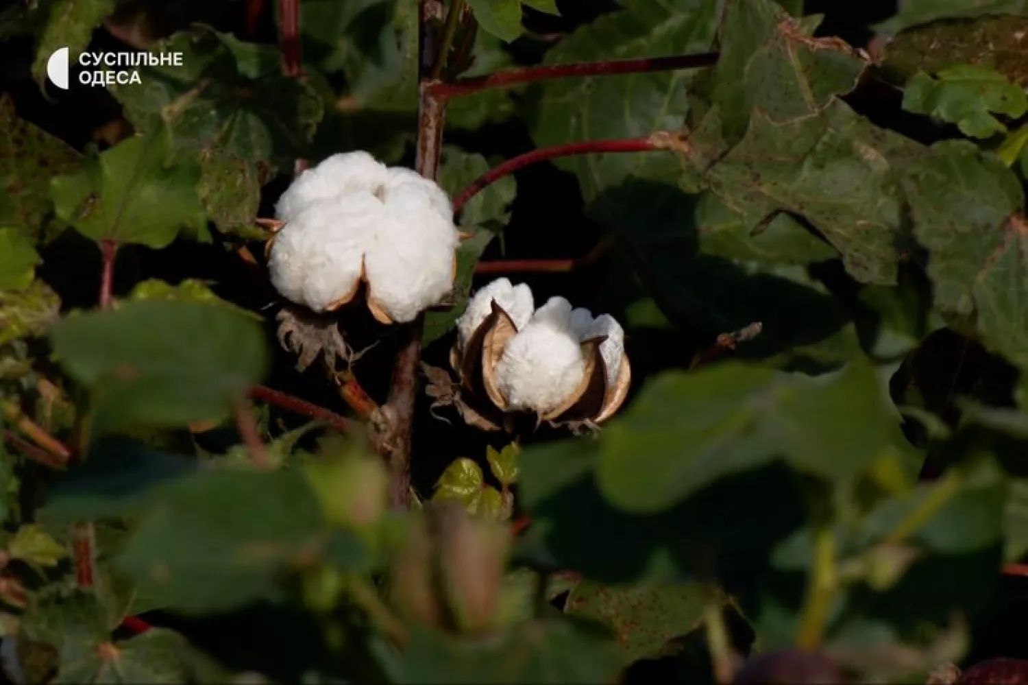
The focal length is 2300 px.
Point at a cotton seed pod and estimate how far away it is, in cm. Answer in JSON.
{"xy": [365, 238], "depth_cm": 89.7}
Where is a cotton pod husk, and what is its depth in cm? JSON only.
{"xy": [569, 411], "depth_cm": 94.1}
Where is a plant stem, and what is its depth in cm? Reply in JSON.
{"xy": [571, 73], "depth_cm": 97.2}
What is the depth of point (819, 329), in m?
1.058
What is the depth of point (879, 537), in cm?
63.6
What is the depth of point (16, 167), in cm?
97.5
